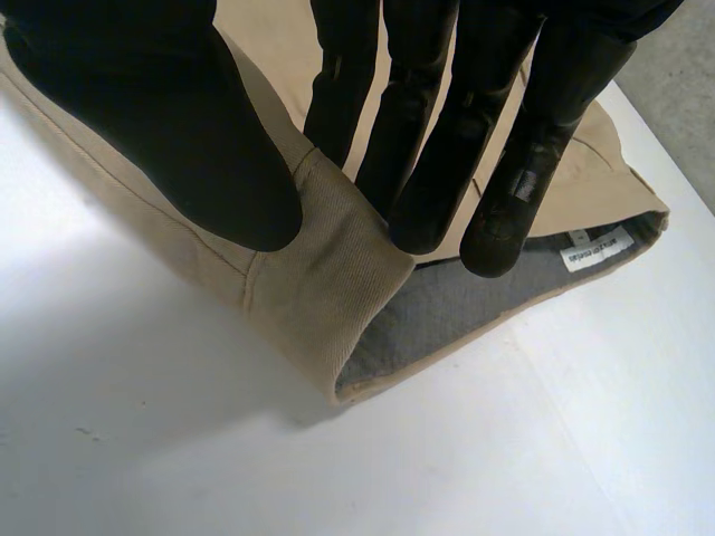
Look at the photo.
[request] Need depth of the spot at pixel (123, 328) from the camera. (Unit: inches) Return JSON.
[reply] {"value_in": 5.6}
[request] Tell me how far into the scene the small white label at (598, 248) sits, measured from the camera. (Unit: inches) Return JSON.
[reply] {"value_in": 12.6}
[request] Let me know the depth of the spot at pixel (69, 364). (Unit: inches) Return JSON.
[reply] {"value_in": 5.2}
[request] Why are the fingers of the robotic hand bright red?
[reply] They aren't red; the fingers are black.
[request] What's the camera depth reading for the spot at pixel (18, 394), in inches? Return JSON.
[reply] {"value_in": 4.8}
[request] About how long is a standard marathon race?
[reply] About 42 kilometres
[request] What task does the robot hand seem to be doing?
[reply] It seems to be handling or folding a tan garment on a white surface.
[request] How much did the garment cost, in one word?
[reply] Unknown
